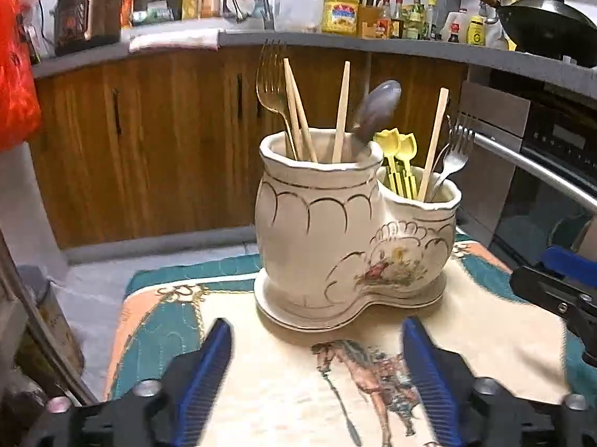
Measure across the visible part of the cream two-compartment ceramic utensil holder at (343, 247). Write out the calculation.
True span ≈ 13.6 cm
Edge pixels: (348, 322), (361, 152)
Span in pixels = √((361 − 348)² + (322 − 152)²) = 170 px
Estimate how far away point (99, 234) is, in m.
1.020
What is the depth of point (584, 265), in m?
0.180
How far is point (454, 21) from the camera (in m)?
1.047
